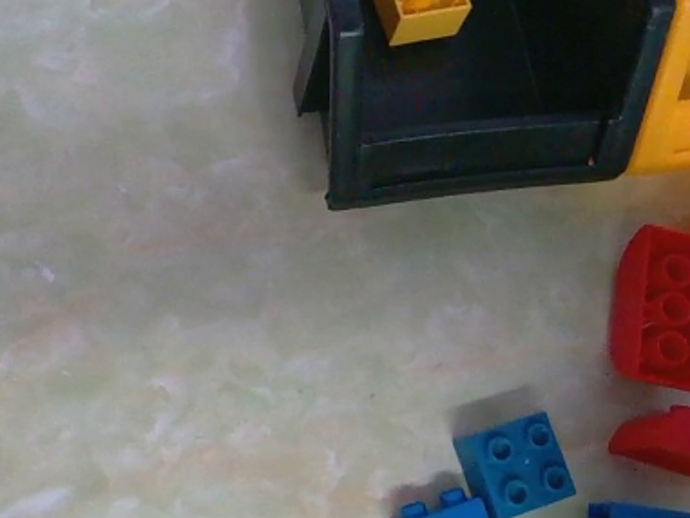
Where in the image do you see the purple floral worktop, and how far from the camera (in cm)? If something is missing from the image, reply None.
None
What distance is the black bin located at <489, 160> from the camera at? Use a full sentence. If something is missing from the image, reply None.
The black bin located at <489, 160> is at a depth of 27.8 cm.
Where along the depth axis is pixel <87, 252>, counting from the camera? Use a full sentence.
Measured from the camera, pixel <87, 252> is 27.1 cm away.
